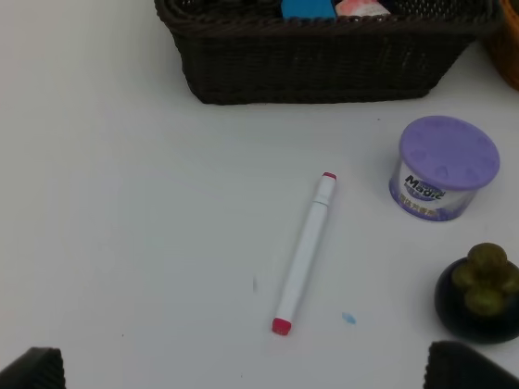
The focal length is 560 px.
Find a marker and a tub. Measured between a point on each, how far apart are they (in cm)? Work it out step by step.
Marker: at (304, 255), depth: about 43.8 cm
Tub: at (445, 169), depth: about 44.2 cm
Gap in the image plane: about 12.9 cm
Depth gap = 44.2 - 43.8 = 0.4 cm
Distance = sqrt(gap in the image plane^2 + depth gap^2) = sqrt(12.9^2 + 0.4^2) = 12.9 cm
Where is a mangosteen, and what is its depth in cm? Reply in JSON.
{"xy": [480, 292], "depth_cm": 37.8}
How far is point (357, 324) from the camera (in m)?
0.418
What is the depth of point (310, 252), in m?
0.440
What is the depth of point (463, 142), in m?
0.459
